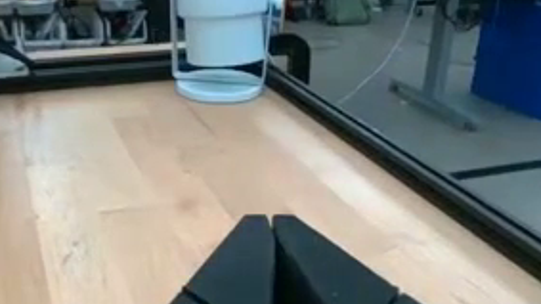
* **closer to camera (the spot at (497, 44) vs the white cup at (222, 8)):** white cup at (222, 8)
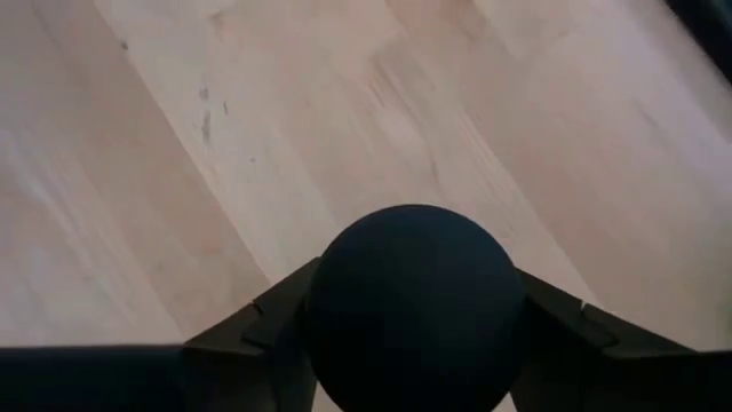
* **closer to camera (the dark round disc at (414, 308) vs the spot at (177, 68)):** dark round disc at (414, 308)
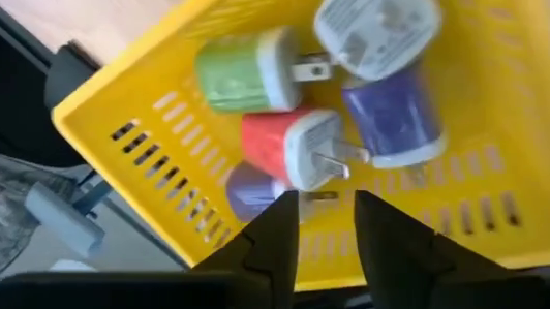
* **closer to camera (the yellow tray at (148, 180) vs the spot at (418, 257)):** spot at (418, 257)
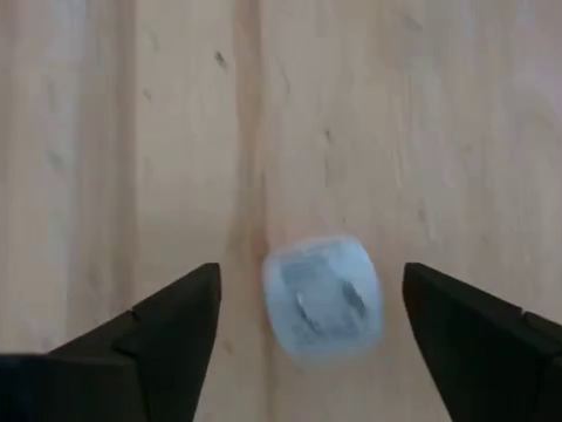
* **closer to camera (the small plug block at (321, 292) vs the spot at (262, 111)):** small plug block at (321, 292)
